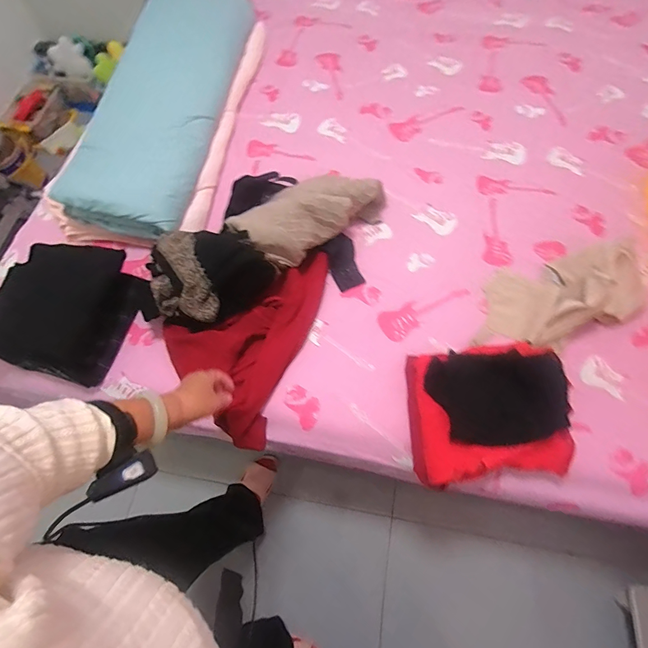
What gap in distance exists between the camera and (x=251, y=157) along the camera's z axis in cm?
107.6

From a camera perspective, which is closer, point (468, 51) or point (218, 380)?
point (218, 380)

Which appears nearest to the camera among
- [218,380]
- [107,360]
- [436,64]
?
[218,380]

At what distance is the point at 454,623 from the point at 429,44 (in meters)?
1.76

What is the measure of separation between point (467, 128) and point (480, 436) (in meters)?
0.87

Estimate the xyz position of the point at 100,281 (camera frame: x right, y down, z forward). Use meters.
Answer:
(-0.483, -0.092, 0.835)

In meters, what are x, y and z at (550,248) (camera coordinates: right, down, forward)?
(0.553, -0.184, 0.947)

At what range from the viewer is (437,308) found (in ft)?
2.92

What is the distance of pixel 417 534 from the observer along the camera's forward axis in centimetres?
117.0

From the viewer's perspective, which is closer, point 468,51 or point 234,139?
point 234,139

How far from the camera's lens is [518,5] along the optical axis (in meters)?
1.31

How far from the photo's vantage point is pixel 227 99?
1.08m

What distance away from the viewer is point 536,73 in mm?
1171

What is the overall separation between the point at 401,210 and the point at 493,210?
0.775 feet

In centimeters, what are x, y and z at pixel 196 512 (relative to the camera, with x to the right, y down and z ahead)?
(-29.7, 43.9, 90.1)

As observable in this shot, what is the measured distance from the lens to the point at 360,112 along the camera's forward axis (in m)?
1.14

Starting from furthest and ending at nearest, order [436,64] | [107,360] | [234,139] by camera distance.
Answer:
[436,64], [234,139], [107,360]

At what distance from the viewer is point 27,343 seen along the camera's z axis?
2.631ft

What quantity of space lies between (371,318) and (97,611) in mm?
721

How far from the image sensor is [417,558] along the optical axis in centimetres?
115.6

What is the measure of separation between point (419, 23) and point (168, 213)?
108.6cm

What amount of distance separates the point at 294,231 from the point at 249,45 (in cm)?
77.1

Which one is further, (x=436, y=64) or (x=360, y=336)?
(x=436, y=64)
